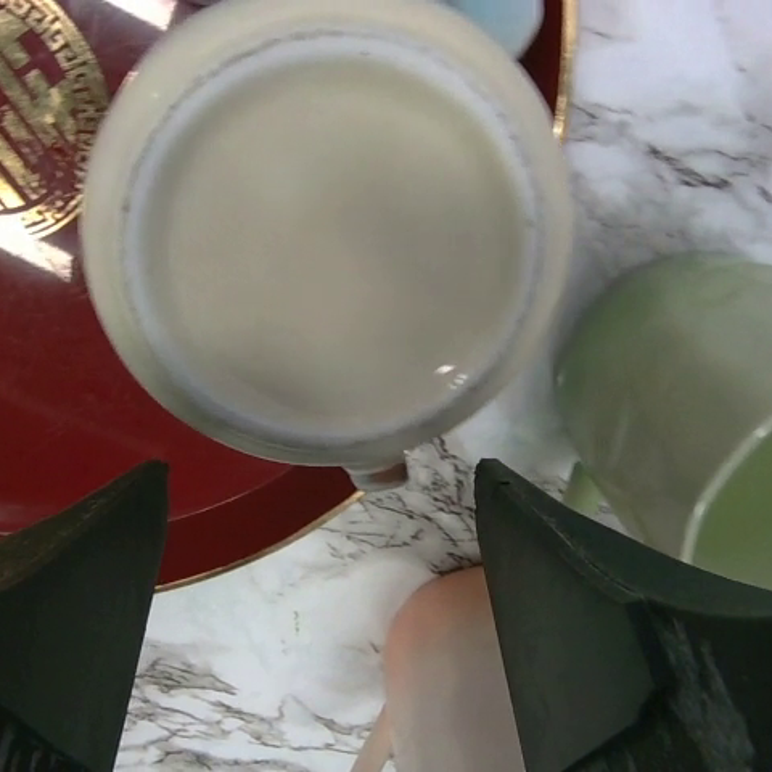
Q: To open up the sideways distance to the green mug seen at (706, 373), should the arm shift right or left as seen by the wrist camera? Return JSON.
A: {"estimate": "left"}
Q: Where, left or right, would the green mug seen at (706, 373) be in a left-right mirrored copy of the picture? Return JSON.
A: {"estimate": "left"}
